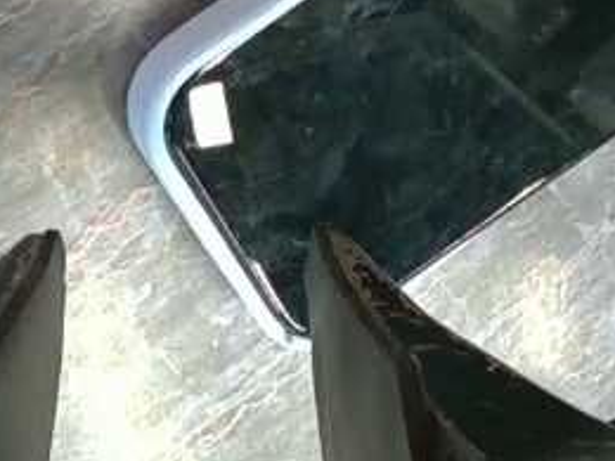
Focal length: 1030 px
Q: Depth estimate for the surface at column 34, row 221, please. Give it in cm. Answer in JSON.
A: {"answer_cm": 17.1}
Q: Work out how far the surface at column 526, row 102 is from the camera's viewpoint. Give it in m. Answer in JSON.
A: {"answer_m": 0.202}
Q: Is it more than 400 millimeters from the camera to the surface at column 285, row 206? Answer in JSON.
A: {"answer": false}
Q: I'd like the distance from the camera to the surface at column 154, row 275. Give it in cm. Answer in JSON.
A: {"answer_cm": 19.2}
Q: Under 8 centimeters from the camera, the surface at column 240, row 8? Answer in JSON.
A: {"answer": false}
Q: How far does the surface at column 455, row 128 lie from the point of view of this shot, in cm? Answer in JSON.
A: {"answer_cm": 19.5}
